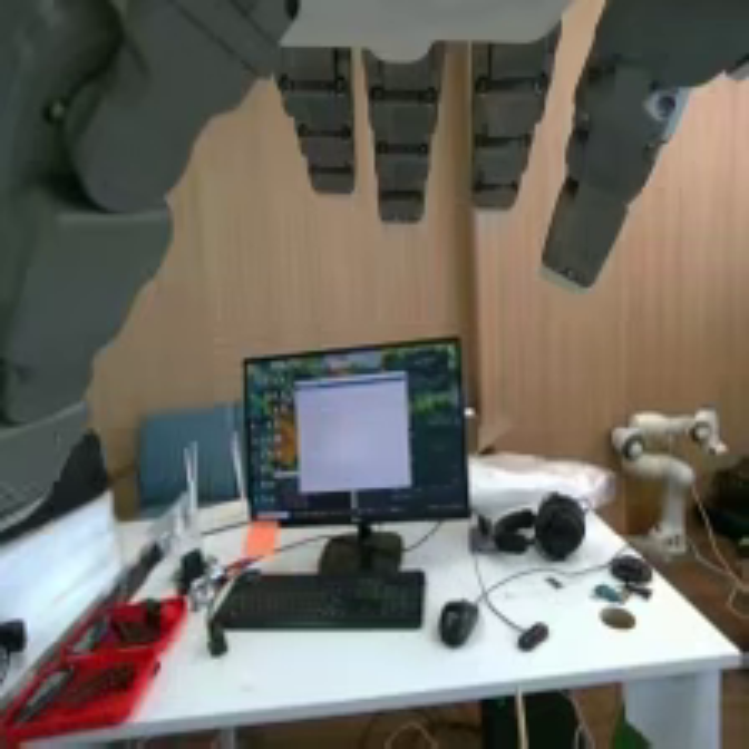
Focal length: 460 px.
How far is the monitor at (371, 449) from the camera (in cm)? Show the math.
Real span: about 51.7 cm
Edges: (248, 455), (462, 446)
Apparent span = sqrt((462 - 248)^2 + (455 - 446)^2) = 214 px
Depth = focal length * real span / apparent span = 460 * 51.7 / 214 = 111.1 cm
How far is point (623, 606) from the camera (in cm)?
86.6
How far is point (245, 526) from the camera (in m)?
1.34
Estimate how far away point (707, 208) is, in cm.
258.9
